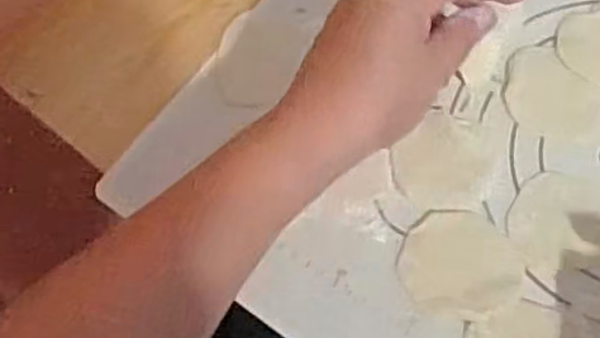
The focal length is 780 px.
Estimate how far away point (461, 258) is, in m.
0.437
